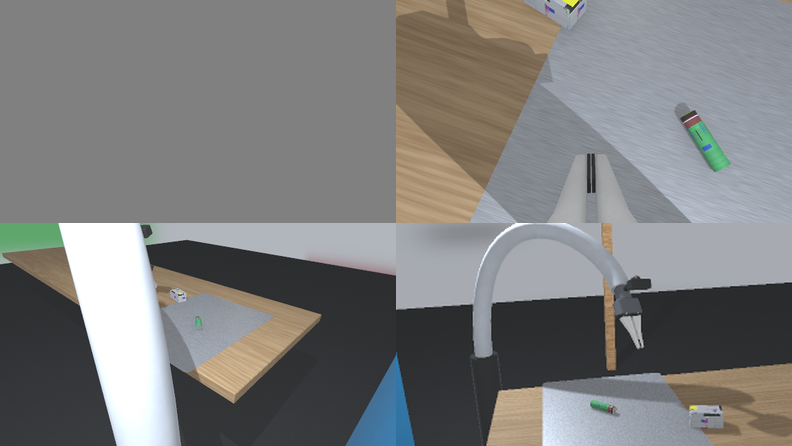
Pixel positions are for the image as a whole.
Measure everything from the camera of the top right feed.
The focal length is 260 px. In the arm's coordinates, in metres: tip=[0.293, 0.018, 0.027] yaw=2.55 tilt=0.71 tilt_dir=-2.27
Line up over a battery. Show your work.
Battery: at (704, 141)
Spot straight below the gripper: (579, 179)
Offset right in the image: about 0.127 m
Offset up in the image: about 0.036 m
Image right, in the arm's axes = (cos(yaw), sin(yaw)) = (cos(2.55), sin(2.55)) = (-0.830, 0.558)
Image up, in the arm's axes = (-sin(yaw), cos(yaw)) = (-0.558, -0.830)
Move = offset right * image right + offset up * image up = 0.127 * (-0.830, 0.558) + 0.036 * (-0.558, -0.830) = (-0.125, 0.041) m
New position = tip + move = (0.293, 0.018) + (-0.125, 0.041) = (0.168, 0.059) m
Distance to move = sqrt((-0.125)^2 + 0.041^2) = 0.132 m
Already lined up (within 0.02 m)? 0.132 >= 0.02, so no
